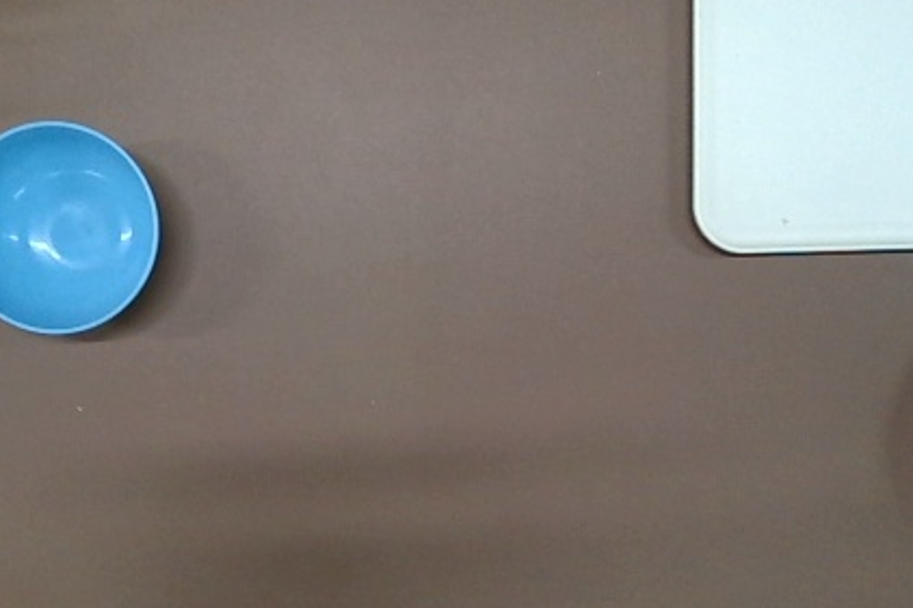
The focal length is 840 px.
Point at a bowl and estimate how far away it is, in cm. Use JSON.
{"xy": [55, 215], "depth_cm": 56.6}
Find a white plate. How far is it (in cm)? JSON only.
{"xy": [868, 20], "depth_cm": 56.0}
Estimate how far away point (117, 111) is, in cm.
57.2
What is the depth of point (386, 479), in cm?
58.5
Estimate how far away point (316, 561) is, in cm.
58.9
